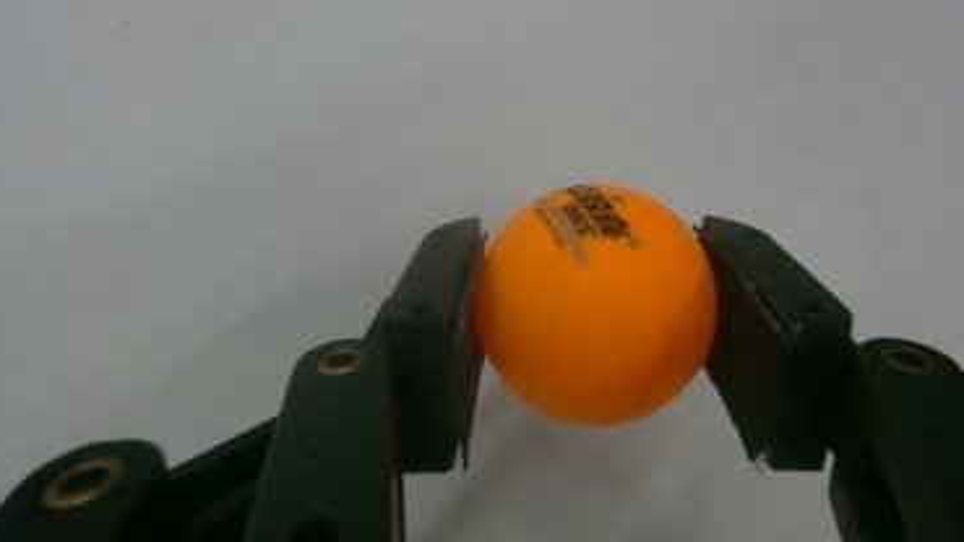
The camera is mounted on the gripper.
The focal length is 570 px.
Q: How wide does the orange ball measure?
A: 3.2 centimeters
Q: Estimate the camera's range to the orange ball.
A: 6.8 centimeters
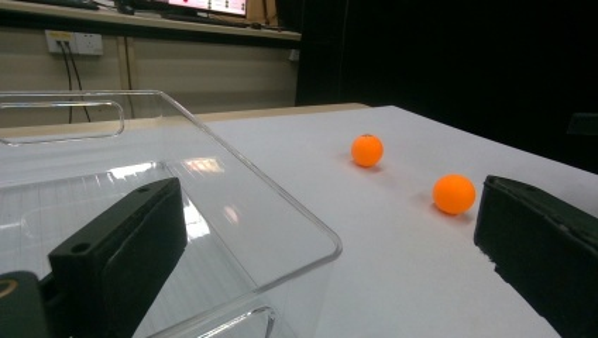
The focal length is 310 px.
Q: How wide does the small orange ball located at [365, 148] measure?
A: 3.8 centimeters
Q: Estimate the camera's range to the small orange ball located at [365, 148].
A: 37.3 centimeters
